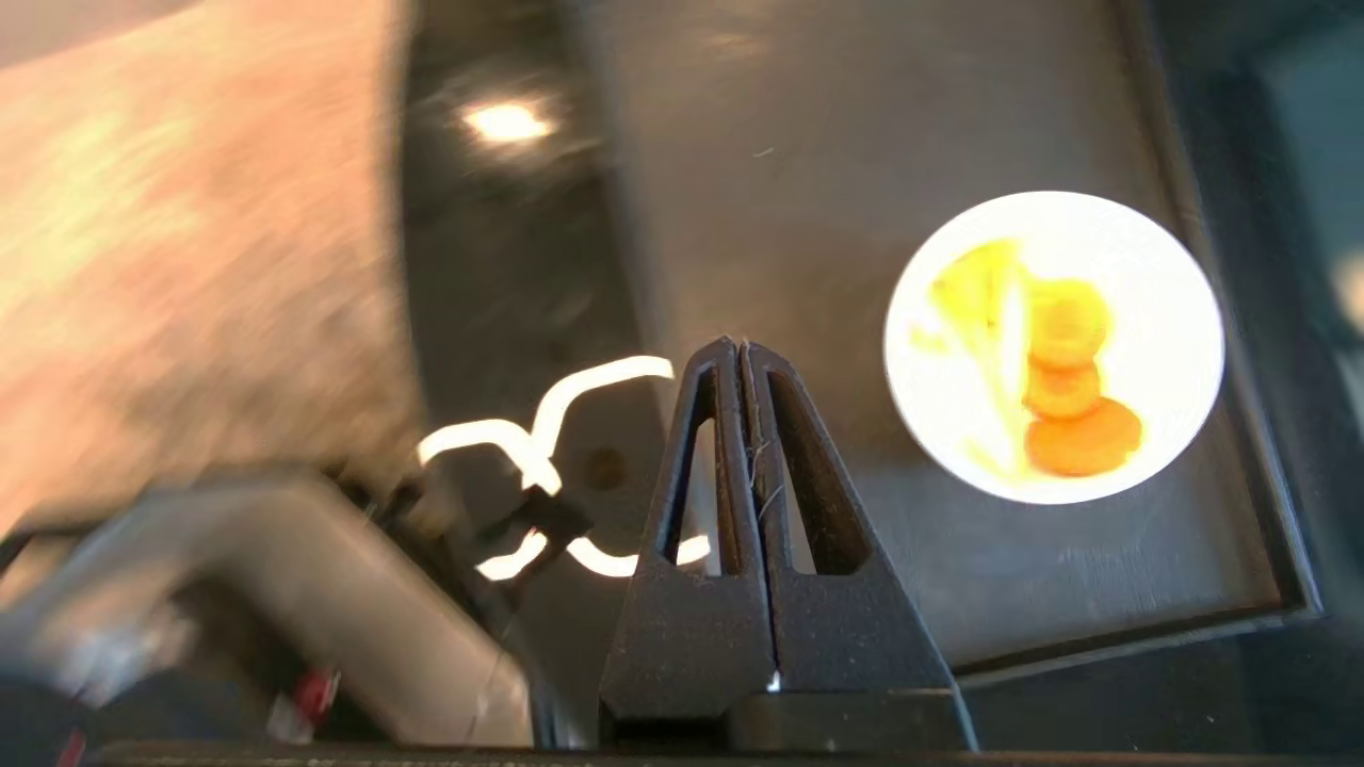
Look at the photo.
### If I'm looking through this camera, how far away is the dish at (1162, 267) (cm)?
around 26.5 centimeters

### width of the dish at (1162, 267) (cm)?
around 12.7 centimeters

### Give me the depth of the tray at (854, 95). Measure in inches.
around 12.5 inches

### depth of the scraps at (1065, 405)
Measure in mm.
around 287 millimeters

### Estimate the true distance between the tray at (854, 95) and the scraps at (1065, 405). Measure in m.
around 0.167 meters

